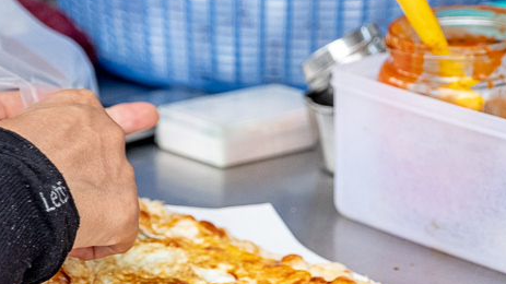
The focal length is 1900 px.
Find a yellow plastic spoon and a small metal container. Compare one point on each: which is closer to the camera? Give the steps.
Yellow plastic spoon: pixel (423, 22), depth ≈ 116.4 cm
Small metal container: pixel (322, 79), depth ≈ 133.1 cm
Compare the depths: 116.4 < 133.1
Answer: yellow plastic spoon
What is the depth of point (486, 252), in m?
1.151
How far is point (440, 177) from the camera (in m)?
1.161
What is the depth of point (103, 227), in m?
1.002
